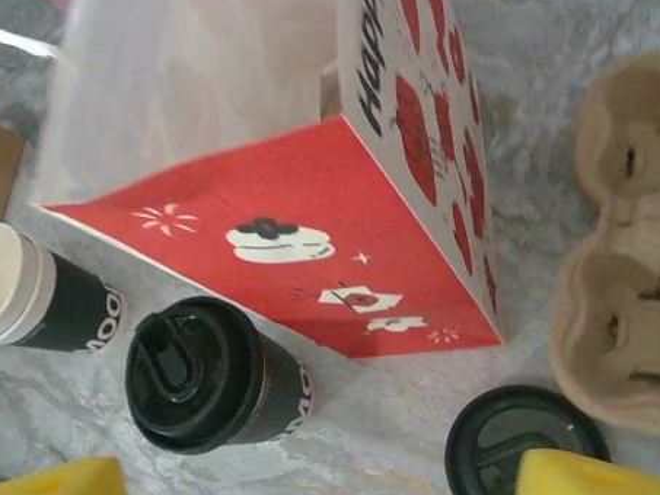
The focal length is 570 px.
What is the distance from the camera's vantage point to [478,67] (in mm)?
446

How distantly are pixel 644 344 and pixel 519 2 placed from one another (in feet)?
0.929

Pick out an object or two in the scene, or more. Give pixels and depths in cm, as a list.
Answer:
- loose lid (488,436): 31.7 cm

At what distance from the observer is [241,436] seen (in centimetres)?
31.9

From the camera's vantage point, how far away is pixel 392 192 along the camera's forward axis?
174 millimetres

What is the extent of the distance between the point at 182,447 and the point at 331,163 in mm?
211

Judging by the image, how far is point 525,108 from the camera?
0.418m

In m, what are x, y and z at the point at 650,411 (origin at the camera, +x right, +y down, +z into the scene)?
(0.155, 0.079, 0.273)

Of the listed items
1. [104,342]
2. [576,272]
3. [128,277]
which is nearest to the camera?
[576,272]

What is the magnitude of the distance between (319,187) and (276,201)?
1.8cm

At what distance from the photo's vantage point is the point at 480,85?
17.32 inches

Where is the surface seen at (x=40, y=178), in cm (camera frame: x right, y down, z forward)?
(-9.7, -2.3, 18.8)

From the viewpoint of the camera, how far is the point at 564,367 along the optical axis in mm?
291

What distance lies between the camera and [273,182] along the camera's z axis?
6.67 inches

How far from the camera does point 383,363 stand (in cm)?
39.3

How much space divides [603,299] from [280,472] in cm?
24.0

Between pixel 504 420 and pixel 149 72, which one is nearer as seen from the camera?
pixel 149 72

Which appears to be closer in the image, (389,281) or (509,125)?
(389,281)
